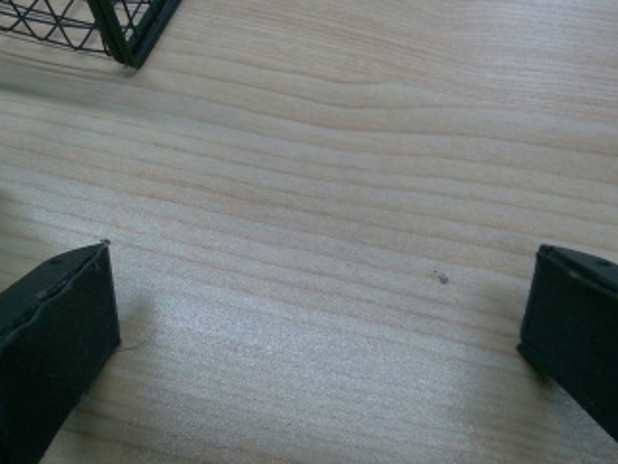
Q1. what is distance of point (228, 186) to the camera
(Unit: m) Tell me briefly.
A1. The range from the camera to point (228, 186) is 0.113 metres.

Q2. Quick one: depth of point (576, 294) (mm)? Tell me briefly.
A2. Point (576, 294) has a depth from the camera of 73 millimetres.

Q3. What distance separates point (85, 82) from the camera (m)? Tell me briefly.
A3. Measured from the camera, point (85, 82) is 0.128 metres away.

